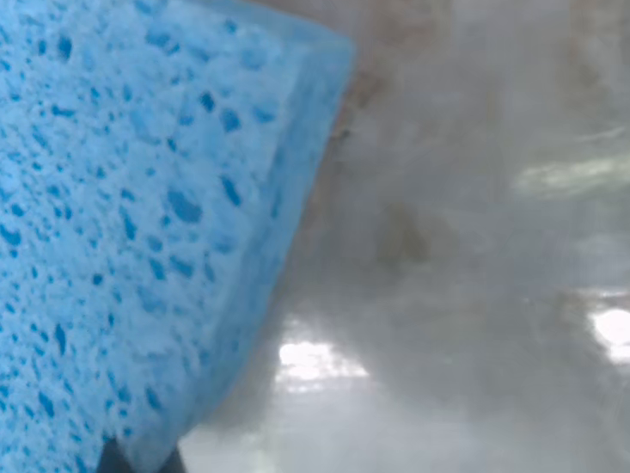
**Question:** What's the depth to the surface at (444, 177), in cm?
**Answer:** 12.3 cm

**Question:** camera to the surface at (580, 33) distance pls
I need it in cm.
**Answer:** 11.3 cm

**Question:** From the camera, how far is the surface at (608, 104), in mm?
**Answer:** 116 mm

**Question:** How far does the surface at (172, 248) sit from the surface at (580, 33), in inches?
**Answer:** 3.1 in

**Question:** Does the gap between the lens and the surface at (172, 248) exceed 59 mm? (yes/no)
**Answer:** Yes

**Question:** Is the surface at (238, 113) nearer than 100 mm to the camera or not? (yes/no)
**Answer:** Yes

